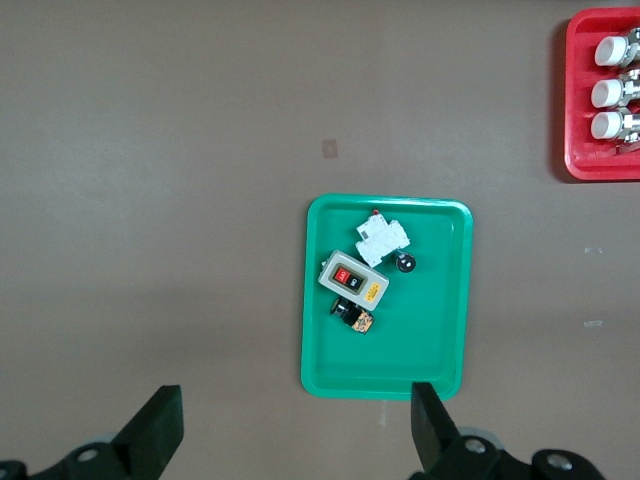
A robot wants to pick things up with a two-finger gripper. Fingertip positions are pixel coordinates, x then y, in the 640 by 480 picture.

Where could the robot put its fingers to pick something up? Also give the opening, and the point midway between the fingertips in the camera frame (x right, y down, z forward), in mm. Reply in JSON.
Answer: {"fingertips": [[339, 298], [364, 256]], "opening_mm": 78, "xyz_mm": [46, 53, 621]}

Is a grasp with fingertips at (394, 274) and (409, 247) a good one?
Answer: Yes

